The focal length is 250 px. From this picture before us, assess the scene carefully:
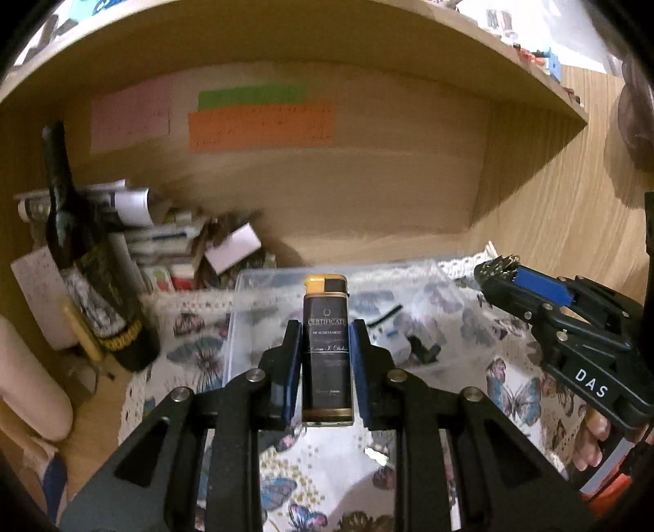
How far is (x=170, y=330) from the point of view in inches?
10.85

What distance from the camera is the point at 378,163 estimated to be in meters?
0.37

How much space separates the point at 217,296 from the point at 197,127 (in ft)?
0.76

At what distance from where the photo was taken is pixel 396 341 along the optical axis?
25.0 cm

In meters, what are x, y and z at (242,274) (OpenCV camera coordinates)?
(-0.098, 0.012, 0.281)

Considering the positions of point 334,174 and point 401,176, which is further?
point 401,176

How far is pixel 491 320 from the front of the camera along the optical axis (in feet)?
1.07

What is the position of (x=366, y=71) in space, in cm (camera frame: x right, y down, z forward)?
(5.6, -27.8, 28.0)

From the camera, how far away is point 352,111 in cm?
31.5

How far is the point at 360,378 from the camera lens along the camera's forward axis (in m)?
0.08

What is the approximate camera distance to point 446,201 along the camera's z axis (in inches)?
17.31

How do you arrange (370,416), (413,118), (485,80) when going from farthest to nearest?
(413,118) → (485,80) → (370,416)

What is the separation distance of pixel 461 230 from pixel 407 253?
0.14 meters

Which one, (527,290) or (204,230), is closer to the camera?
(527,290)

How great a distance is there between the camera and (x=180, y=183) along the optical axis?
30.7 centimetres

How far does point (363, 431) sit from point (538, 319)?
18.4cm

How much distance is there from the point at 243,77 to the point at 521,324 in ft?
1.83
